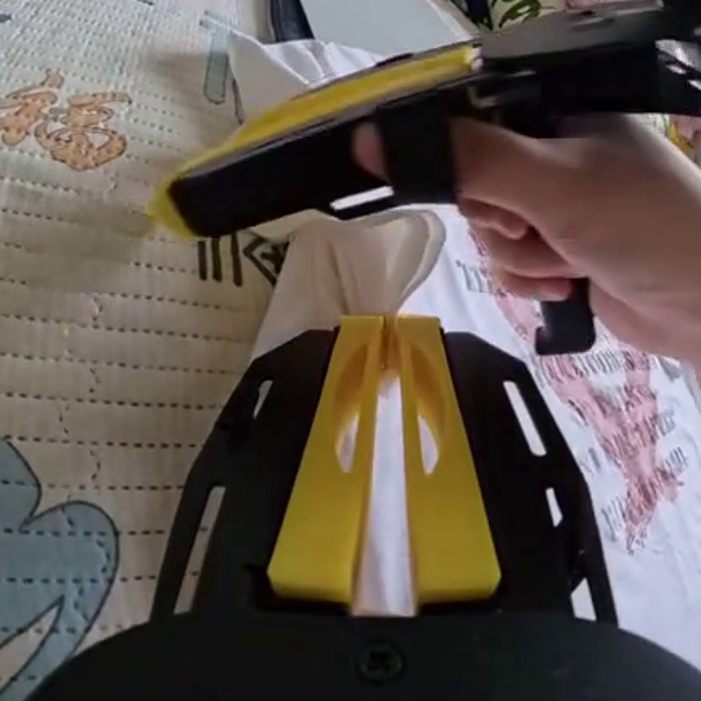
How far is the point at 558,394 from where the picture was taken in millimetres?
496

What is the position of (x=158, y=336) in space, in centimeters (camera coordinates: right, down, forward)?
(-13.1, -0.8, 29.6)

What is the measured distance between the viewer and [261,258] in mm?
376

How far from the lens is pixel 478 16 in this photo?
251.9 centimetres

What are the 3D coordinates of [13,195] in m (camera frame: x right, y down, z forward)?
(-0.246, -0.105, 0.265)

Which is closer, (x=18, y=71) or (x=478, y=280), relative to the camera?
(x=18, y=71)

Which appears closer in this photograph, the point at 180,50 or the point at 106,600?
the point at 106,600

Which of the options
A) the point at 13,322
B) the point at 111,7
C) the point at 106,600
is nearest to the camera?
the point at 106,600

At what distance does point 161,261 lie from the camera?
0.32m

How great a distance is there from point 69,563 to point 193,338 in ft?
0.55

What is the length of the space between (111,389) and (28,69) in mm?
327

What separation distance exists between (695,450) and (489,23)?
289.7 cm

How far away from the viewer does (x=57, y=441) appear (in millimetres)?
230

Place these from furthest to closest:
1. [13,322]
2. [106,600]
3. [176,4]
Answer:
[176,4]
[13,322]
[106,600]

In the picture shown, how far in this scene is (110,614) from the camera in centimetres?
20.2

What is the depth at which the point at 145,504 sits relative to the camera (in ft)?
0.80

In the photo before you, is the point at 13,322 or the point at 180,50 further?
the point at 180,50

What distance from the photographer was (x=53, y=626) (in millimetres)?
183

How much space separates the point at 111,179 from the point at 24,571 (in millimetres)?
283

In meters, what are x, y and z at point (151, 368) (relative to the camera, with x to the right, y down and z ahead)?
(-0.131, 0.014, 0.284)

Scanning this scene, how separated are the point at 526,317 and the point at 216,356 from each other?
39.0 centimetres

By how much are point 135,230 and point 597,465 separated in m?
0.53

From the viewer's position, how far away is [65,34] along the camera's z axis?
1.178 feet
